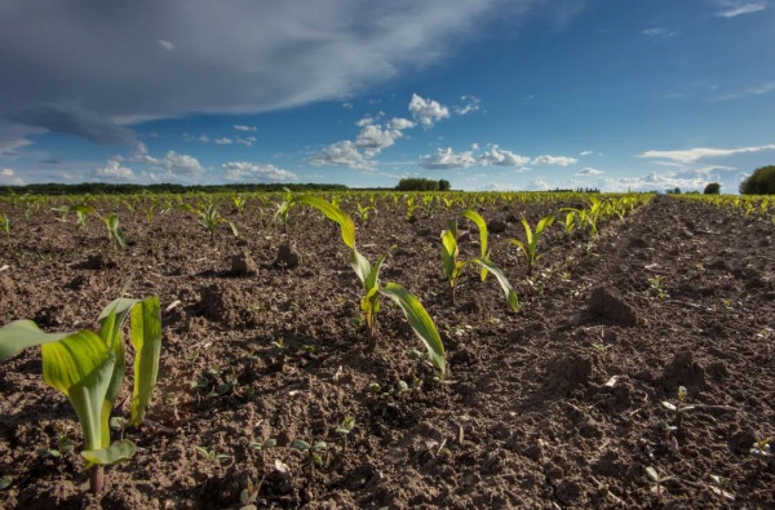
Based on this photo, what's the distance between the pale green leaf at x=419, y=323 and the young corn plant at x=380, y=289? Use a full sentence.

The pale green leaf at x=419, y=323 and the young corn plant at x=380, y=289 are 2.2 inches apart.

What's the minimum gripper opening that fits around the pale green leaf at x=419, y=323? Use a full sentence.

The estimated width of the pale green leaf at x=419, y=323 is 0.7 inches.

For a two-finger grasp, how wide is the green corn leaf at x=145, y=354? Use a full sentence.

To grasp the green corn leaf at x=145, y=354, the gripper must open about 0.7 inches.

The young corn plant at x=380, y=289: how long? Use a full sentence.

The length of the young corn plant at x=380, y=289 is about 8.0 inches.

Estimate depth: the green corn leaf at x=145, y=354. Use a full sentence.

The camera's distance to the green corn leaf at x=145, y=354 comes out to 14.1 inches.

